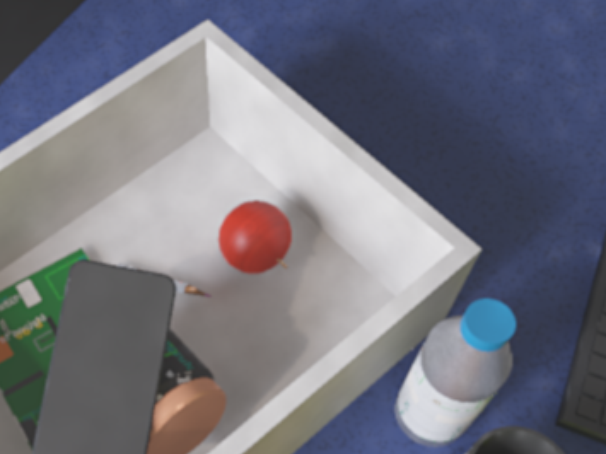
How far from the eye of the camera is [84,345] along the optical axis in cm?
51.1

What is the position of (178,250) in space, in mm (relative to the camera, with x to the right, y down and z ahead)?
(-111, 20, 701)

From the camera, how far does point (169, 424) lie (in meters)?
0.523

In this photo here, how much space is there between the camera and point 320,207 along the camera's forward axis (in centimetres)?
70.1

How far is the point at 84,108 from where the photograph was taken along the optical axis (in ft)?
2.065

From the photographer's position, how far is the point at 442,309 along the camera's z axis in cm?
64.4

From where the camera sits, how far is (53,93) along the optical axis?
0.791 meters

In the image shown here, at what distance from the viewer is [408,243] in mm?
625

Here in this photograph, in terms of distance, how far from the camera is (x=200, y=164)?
751 mm

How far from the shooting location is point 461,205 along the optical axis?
0.749m
